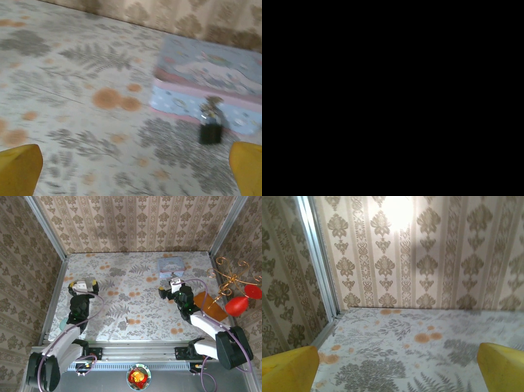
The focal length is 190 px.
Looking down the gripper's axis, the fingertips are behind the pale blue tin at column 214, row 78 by 17.4 cm.
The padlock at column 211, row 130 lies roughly 20.9 cm from the fingertips.
